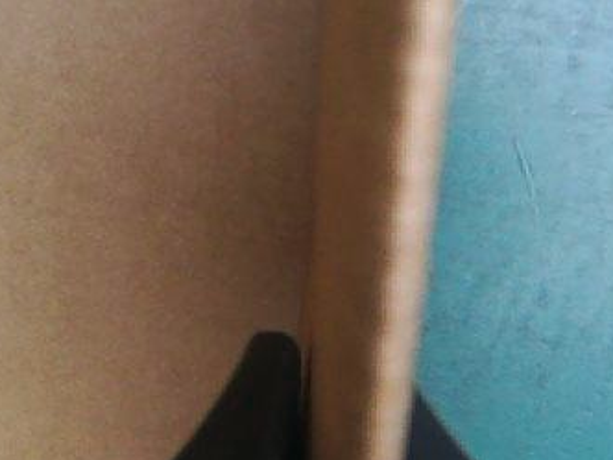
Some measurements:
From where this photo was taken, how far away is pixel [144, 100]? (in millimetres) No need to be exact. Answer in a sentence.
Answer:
The estimated depth of pixel [144, 100] from the camera is 179 millimetres.
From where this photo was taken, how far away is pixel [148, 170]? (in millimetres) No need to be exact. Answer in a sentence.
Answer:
The estimated depth of pixel [148, 170] from the camera is 182 millimetres.
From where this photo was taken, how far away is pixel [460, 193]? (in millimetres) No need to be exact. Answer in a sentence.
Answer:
The estimated depth of pixel [460, 193] from the camera is 194 millimetres.
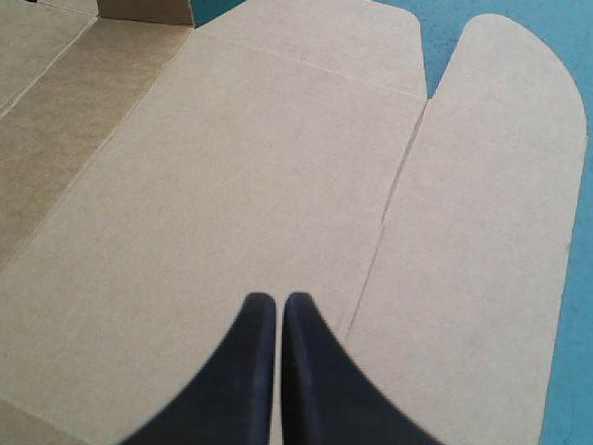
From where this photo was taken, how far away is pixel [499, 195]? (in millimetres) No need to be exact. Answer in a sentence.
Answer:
The estimated depth of pixel [499, 195] from the camera is 342 millimetres.
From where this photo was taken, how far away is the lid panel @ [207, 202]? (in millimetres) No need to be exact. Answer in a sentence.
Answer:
The estimated depth of the lid panel @ [207, 202] from the camera is 338 millimetres.
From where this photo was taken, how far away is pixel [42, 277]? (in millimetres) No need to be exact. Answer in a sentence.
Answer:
The estimated depth of pixel [42, 277] from the camera is 309 millimetres.
